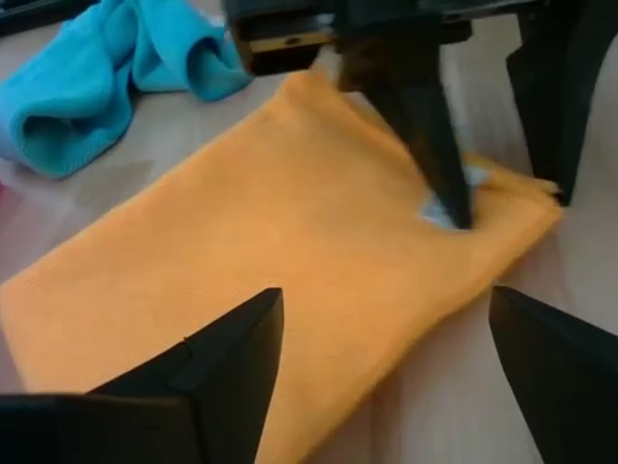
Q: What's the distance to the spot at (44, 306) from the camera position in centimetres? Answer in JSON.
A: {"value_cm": 20.5}
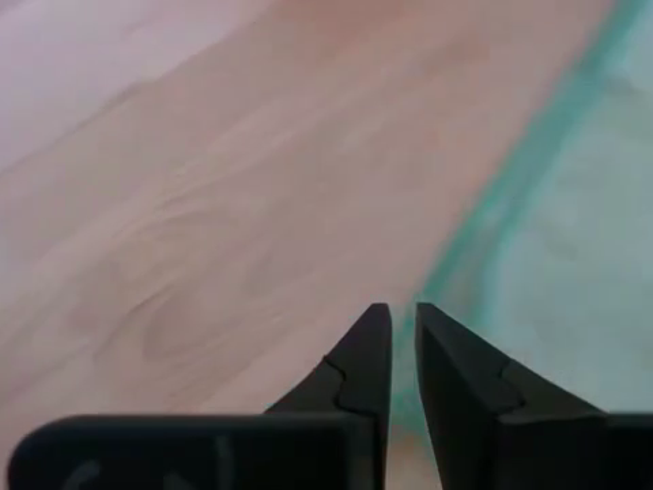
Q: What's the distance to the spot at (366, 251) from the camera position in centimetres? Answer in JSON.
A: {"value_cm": 17.8}
